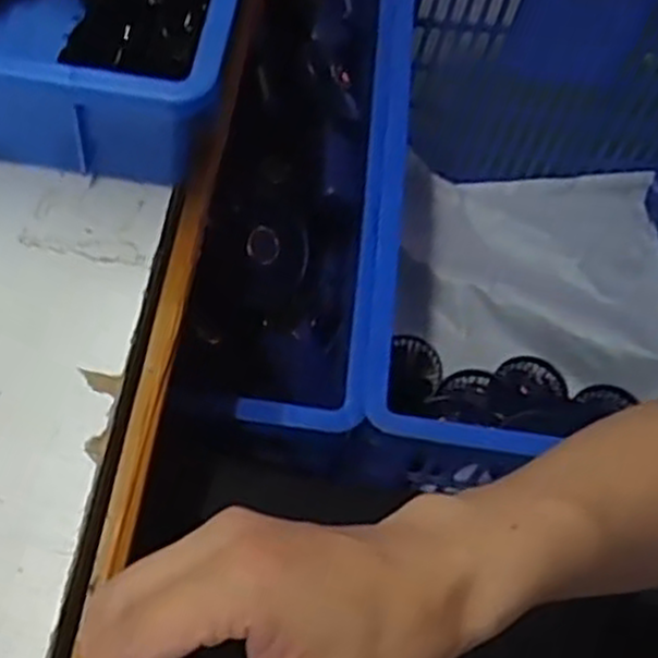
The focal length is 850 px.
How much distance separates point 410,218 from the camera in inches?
49.97

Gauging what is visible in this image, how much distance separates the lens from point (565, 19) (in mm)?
1203

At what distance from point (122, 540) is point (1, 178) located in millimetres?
231

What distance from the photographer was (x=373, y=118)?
0.871m

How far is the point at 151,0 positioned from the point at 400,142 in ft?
1.240

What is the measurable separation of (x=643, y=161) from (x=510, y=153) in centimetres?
18.6

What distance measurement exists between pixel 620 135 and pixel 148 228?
1.004 meters

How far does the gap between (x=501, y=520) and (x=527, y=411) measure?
80.2 cm

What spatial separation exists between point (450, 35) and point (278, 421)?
732 mm

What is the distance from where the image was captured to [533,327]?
1176 millimetres

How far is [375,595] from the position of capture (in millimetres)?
266

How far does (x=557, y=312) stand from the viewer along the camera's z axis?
120.4 cm

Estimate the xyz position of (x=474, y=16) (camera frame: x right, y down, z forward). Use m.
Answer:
(0.166, -0.380, 1.185)

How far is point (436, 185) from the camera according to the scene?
52.70 inches

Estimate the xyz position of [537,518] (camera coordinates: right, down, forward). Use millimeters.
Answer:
(73, 70, 323)

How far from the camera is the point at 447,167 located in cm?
134.1

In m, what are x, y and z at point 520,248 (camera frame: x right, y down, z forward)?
(0.256, -0.104, 1.308)

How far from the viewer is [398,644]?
26.5 cm
